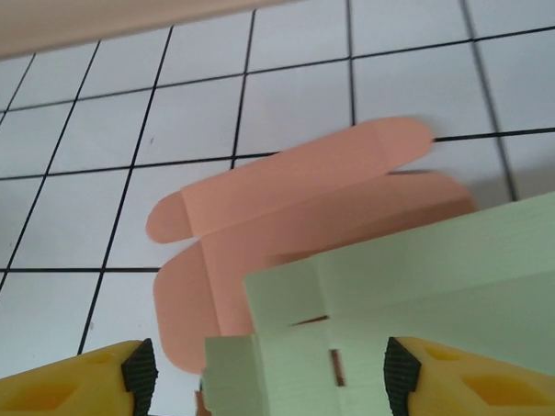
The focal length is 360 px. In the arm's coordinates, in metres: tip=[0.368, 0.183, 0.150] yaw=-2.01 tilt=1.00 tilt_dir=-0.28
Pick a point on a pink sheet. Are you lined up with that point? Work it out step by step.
Pink sheet: at (288, 211)
Spot straight below the gripper: (327, 397)
Offset right in the picture ≈ -0.015 m
Offset up in the picture ≈ 0.123 m
Picture right, in the arm's axes = (cos(yaw), sin(yaw)) = (cos(-2.01), sin(-2.01)) = (-0.425, -0.905)
Picture up, in the arm's axes = (-sin(yaw), cos(yaw)) = (0.905, -0.425)
Move = offset right · picture right + offset up · picture up = -0.015 · (-0.425, -0.905) + 0.123 · (0.905, -0.425) = (0.118, -0.039) m
Target = tip + move = (0.368, 0.183) + (0.118, -0.039) = (0.486, 0.144) m
Length of the move = √(0.118² + (-0.039)²) = 0.124 m
Lined up (within 0.02 m)? 0.124 ≥ 0.02, so no
